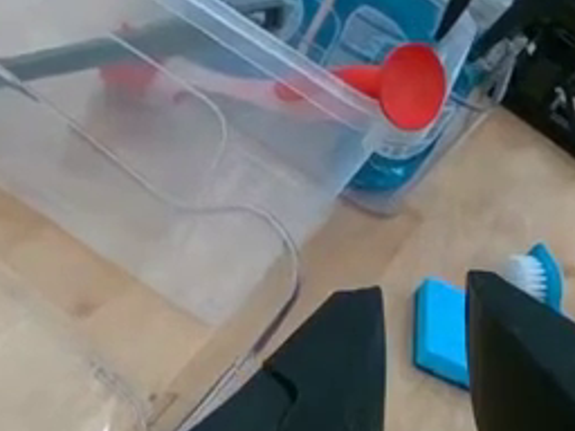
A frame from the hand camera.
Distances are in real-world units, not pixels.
Can you measure the point at 25,25 to the point at 515,135?

That's roughly 520mm.

Measure the straight-line distance from the point at 445,344 to the point at 338,227.

approx 102mm

farther from camera: the point at 515,135 than the point at 432,176?

Yes.

Note to self: check how much farther the point at 573,117 is from the camera than the point at 338,227.

It's 281mm deeper.

